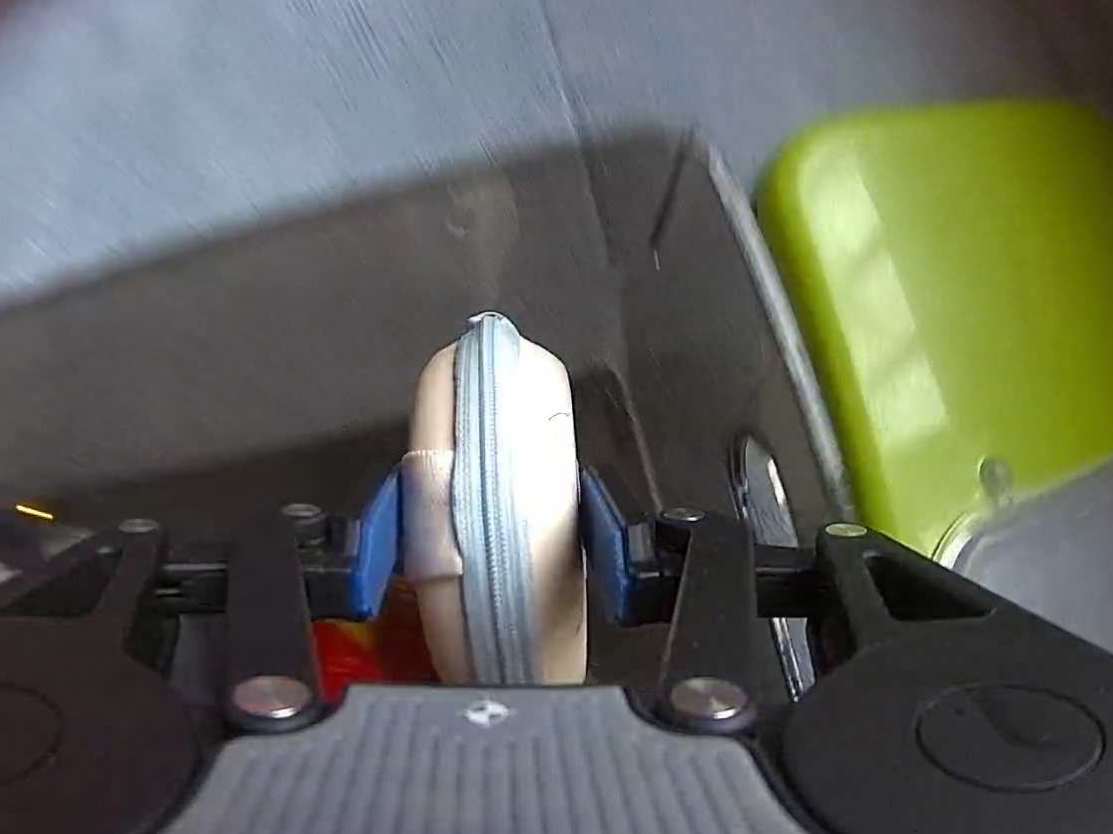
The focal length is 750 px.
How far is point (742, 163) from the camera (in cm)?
30.2
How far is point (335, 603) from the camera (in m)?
0.09
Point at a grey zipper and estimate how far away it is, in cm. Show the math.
Pixel: (494, 545)
Edges: (451, 502), (515, 498)
Size in the image = √((515 − 451)² + (502 − 498)²) = 64 px
Real size ≈ 1.0 cm
Distance = focal length × real size / size in the image = 750 × 1.0 / 64 = 11.7 cm
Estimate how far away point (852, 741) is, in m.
0.05
